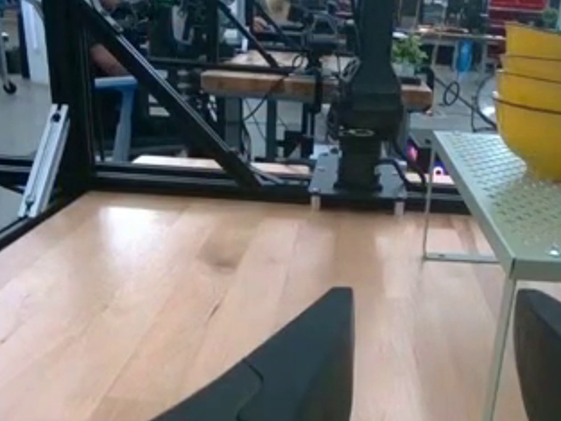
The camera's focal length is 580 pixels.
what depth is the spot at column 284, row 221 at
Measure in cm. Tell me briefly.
The spot at column 284, row 221 appears at a camera distance of 71.3 centimeters.
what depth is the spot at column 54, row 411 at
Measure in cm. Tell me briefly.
The spot at column 54, row 411 appears at a camera distance of 38.5 centimeters.
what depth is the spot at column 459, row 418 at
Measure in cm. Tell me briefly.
The spot at column 459, row 418 appears at a camera distance of 36.8 centimeters.
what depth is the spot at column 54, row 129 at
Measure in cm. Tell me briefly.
The spot at column 54, row 129 appears at a camera distance of 74.4 centimeters.
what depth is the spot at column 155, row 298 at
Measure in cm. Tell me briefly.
The spot at column 155, row 298 appears at a camera distance of 52.9 centimeters.
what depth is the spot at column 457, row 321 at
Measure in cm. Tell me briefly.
The spot at column 457, row 321 appears at a camera distance of 49.0 centimeters.
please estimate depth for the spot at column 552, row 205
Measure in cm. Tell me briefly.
From the lens, the spot at column 552, row 205 is about 35.8 centimeters away.
